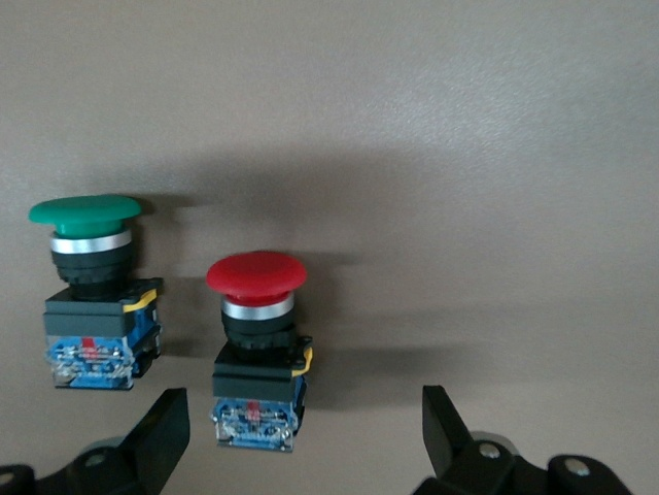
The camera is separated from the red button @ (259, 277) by 15.2 cm.
